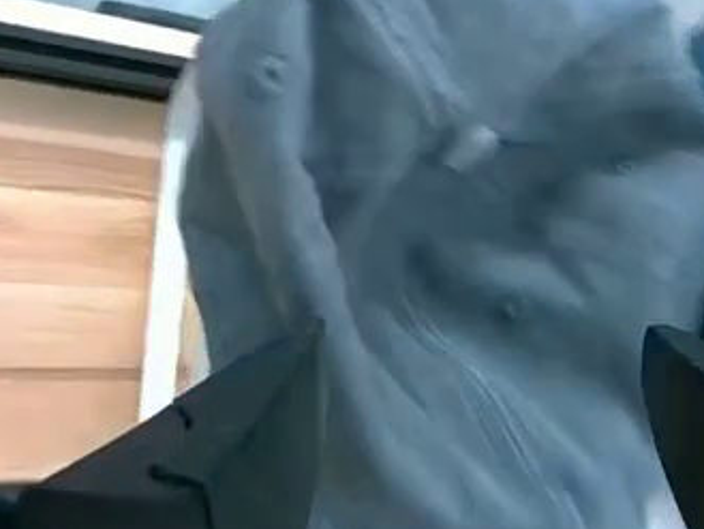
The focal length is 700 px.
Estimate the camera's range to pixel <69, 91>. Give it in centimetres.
That's 40.5 cm.
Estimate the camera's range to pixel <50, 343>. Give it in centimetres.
That's 37.9 cm.
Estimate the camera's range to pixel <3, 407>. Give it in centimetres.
That's 36.5 cm.
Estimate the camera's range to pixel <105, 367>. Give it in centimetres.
That's 38.8 cm.
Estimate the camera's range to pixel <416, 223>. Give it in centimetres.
That's 17.3 cm.
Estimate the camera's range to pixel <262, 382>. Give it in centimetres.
That's 8.5 cm.
